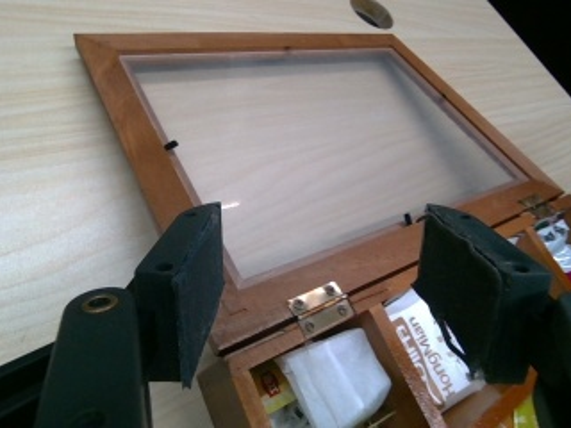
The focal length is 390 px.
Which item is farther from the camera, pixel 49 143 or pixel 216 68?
pixel 216 68

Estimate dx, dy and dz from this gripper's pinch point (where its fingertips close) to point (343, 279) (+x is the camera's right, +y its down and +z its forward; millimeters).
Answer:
(13, 20, 49)

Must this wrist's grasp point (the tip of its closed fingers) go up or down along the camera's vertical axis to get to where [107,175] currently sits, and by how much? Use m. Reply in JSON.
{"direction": "up", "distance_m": 0.027}

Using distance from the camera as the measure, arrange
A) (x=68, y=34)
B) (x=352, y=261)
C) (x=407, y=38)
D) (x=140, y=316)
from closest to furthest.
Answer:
(x=140, y=316) < (x=352, y=261) < (x=68, y=34) < (x=407, y=38)

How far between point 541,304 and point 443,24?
1.471 feet

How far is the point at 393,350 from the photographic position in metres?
0.152

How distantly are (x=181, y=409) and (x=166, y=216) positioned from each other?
80mm

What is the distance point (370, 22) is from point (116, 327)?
1.286 ft

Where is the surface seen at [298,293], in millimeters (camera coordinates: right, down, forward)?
(5, 31, 152)

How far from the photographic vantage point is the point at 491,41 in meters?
0.458

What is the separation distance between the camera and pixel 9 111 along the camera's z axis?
19.4 cm

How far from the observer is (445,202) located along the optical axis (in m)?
0.284

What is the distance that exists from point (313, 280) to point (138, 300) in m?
0.096

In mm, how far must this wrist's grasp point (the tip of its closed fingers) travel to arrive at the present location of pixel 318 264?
52

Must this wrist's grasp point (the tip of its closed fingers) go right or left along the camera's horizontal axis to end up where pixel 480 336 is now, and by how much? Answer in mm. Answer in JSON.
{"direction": "right", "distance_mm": 27}

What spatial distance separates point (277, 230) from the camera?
0.719 feet

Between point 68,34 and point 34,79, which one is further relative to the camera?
point 68,34

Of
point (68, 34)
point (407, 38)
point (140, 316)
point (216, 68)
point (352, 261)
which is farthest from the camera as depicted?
point (407, 38)

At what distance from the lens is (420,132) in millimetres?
317

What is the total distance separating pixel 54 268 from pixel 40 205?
1.25 inches

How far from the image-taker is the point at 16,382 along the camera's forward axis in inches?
2.43

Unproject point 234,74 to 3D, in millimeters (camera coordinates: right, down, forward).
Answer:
(-35, -96, 267)

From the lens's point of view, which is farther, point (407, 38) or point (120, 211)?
point (407, 38)

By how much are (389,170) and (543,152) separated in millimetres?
207

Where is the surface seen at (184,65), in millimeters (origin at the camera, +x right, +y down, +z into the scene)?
(-65, -96, 250)

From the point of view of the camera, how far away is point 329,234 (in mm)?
232

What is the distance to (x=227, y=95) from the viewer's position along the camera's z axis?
255 mm
